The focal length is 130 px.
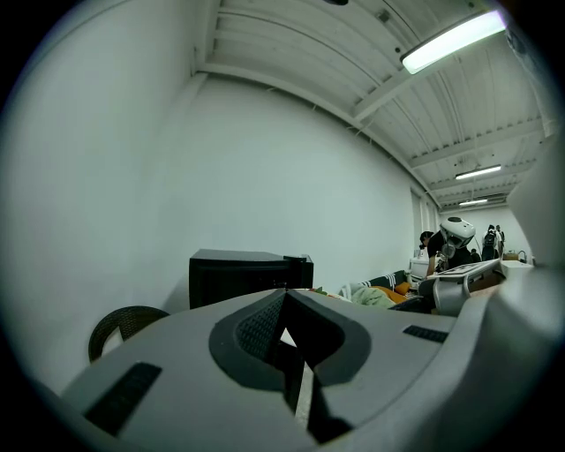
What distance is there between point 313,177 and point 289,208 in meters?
0.430

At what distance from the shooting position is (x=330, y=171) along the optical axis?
1.329 meters

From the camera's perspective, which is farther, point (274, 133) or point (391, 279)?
point (391, 279)

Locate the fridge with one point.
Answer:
(248, 274)

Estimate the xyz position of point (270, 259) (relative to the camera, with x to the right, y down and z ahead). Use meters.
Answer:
(-0.054, 0.129, 0.487)

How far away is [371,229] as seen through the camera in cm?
155.4

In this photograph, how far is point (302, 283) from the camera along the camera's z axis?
45.8cm

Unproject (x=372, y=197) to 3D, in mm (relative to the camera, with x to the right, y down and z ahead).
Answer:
(1213, -380, 1633)

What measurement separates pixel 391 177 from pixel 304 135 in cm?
190.5

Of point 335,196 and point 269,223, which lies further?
point 335,196

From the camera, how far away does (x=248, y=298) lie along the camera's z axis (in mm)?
91

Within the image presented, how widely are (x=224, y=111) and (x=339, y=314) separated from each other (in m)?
1.474

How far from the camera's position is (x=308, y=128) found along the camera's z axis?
1.271 m

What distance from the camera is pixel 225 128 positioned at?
36.07 inches

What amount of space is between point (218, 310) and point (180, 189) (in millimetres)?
1017

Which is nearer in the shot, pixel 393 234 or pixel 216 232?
pixel 216 232

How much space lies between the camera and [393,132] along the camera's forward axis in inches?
63.72

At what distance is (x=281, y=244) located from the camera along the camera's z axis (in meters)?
1.041
